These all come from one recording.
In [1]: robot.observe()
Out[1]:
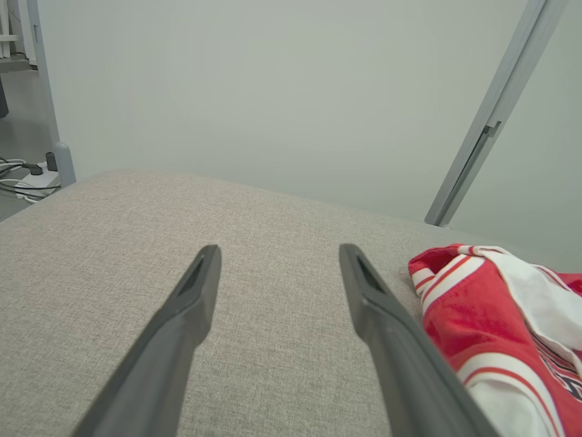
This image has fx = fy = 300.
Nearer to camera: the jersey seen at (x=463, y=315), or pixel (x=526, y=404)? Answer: pixel (x=526, y=404)
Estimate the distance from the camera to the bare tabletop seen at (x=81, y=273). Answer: 0.243 meters
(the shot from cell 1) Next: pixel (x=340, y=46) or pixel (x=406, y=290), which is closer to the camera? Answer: pixel (x=406, y=290)
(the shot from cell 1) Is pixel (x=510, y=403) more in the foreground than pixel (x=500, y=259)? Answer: yes
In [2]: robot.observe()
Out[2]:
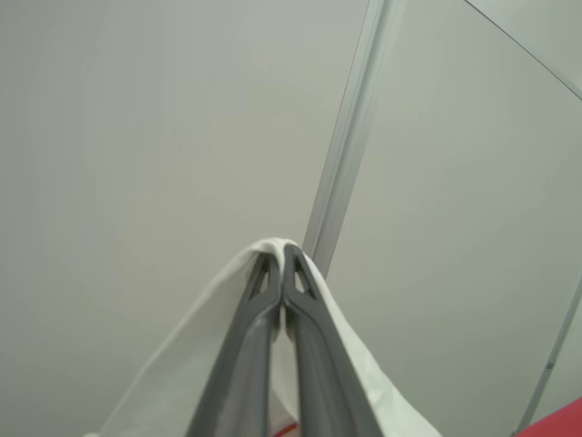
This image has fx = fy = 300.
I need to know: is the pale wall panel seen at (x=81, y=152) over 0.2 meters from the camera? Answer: yes
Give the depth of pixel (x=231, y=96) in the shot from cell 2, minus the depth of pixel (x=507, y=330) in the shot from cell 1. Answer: 0.244 meters
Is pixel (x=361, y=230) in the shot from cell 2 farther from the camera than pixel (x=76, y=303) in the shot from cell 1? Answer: yes
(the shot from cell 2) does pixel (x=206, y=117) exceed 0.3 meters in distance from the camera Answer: yes
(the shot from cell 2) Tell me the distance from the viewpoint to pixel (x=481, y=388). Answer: 0.884 meters
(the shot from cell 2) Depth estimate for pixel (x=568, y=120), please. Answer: 0.724 meters
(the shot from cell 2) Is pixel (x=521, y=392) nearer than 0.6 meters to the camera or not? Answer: no
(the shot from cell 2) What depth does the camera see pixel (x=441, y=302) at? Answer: 0.725 meters
